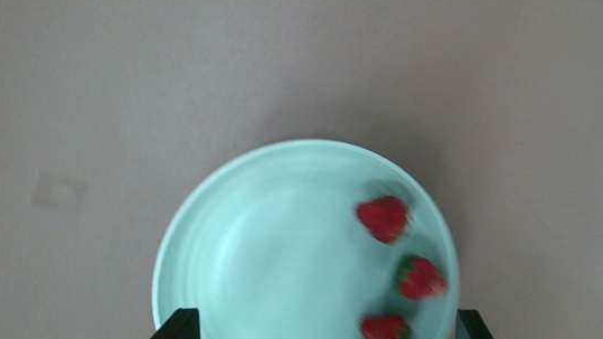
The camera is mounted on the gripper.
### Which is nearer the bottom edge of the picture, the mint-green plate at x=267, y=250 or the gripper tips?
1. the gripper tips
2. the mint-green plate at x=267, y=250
1

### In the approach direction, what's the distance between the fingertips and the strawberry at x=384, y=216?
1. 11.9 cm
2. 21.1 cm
1

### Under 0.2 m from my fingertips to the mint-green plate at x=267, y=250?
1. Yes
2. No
1

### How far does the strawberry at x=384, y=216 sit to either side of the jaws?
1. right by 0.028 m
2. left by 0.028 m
1

